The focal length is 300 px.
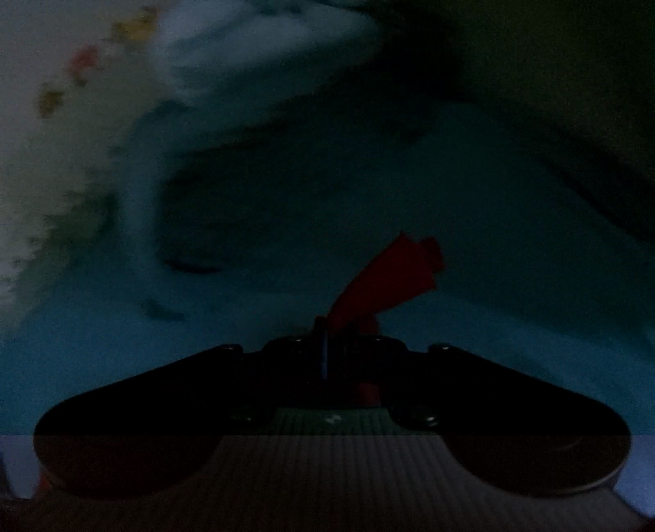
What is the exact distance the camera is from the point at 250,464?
0.04 meters

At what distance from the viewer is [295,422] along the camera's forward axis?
55 mm

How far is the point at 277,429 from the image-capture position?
54mm

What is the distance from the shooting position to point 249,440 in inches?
1.93

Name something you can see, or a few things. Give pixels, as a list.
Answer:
- red garment (389, 278)
- white cloth (232, 44)
- blue bed sheet (512, 287)

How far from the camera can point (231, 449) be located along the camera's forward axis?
4.7 cm

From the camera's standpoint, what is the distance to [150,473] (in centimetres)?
3.9

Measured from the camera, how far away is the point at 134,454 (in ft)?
0.13

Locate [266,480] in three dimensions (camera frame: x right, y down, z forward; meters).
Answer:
(-0.012, 0.036, 0.042)

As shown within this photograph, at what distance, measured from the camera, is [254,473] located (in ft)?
0.14
